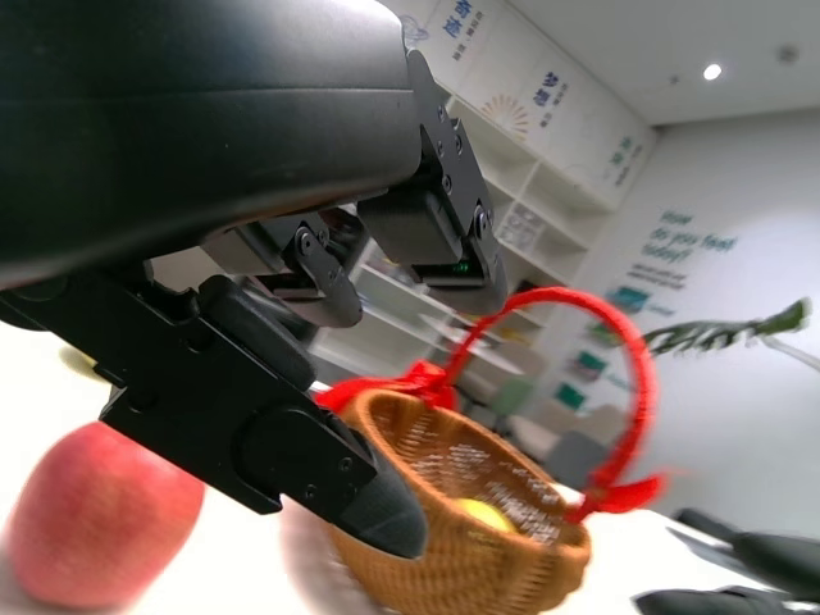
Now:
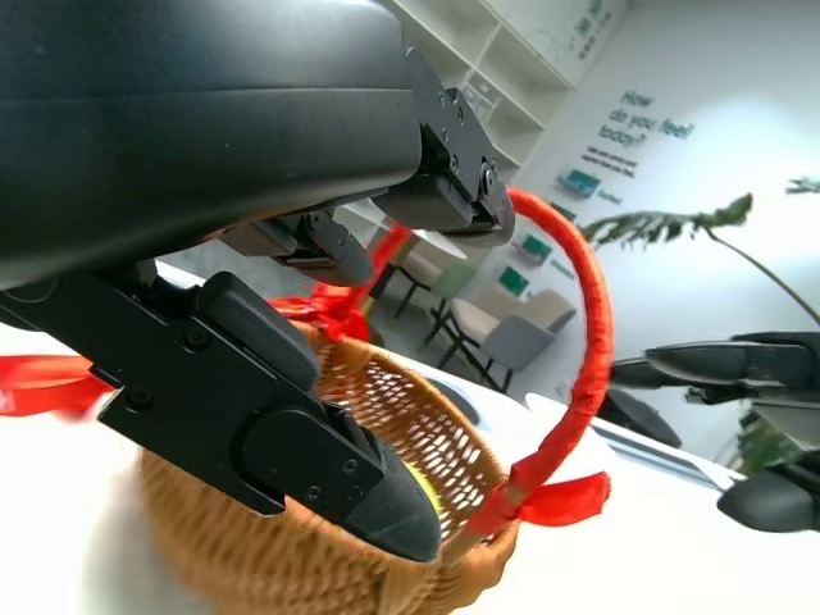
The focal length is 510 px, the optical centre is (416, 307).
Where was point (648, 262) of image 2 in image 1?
[709, 372]
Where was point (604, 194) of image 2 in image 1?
[653, 307]
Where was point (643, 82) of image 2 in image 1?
[681, 201]
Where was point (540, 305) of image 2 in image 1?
[599, 420]
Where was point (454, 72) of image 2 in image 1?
[499, 203]
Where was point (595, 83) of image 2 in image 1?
[633, 206]
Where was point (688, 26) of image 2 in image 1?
[716, 152]
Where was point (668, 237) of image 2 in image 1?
[723, 345]
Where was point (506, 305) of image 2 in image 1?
[565, 421]
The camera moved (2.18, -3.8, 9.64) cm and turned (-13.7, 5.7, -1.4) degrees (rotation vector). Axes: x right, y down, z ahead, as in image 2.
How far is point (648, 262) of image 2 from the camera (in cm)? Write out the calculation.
Same point in image 1: (709, 372)
Lens distortion: small
Corrected for the turn = (709, 372) rotated by (13.7, -5.7, 1.4) degrees = (644, 255)
Disparity in y = 255 − 262 = -7 px, too small to triangulate
Estimated depth ≈ 285.9 cm
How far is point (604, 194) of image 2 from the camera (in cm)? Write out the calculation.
Same point in image 1: (653, 307)
Lens distortion: small
Corrected for the turn = (653, 307) rotated by (13.7, -5.7, 1.4) degrees = (601, 190)
Disparity in y = 190 − 194 = -4 px, too small to triangulate
Estimated depth ≈ 327.6 cm
